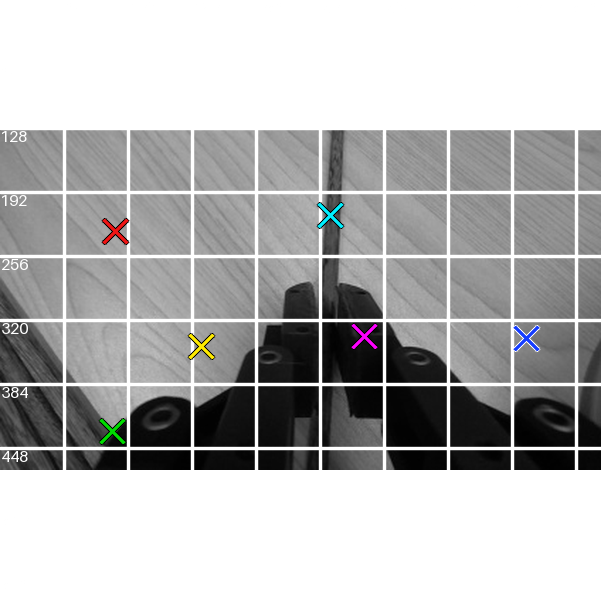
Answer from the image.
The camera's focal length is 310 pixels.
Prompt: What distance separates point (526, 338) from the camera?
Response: approximately 115 mm

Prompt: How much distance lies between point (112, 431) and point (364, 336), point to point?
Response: approximately 86 mm

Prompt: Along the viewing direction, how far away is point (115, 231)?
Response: approximately 124 mm

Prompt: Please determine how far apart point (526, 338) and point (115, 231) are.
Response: approximately 166 mm

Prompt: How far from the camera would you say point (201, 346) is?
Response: approximately 109 mm

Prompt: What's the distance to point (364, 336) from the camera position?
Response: approximately 74 mm

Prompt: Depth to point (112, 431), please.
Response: approximately 98 mm

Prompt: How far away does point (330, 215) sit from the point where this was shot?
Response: approximately 131 mm

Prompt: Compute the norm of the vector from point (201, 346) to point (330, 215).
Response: approximately 74 mm

